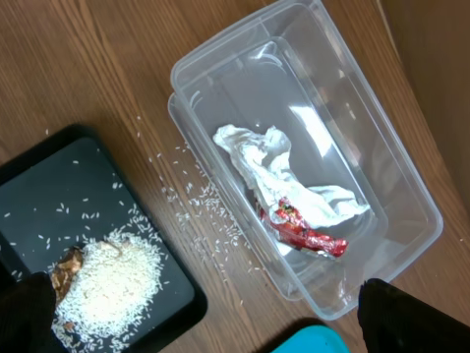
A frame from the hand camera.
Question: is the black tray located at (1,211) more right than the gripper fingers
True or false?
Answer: False.

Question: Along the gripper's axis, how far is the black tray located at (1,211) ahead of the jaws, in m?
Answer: Roughly 0.243 m.

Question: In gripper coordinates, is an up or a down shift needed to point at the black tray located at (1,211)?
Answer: Down.

